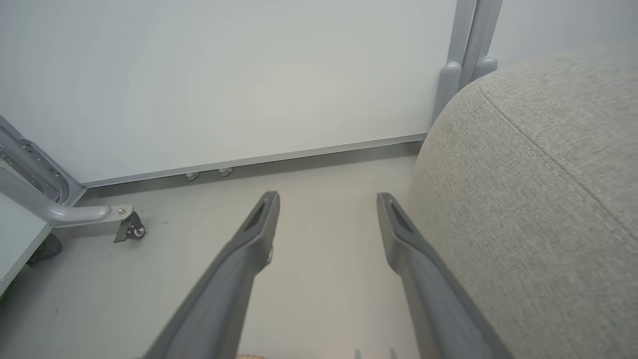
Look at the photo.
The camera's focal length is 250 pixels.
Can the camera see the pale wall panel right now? Yep
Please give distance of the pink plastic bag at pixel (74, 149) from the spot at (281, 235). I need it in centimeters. No pink plastic bag in view
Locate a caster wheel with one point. (132, 231)
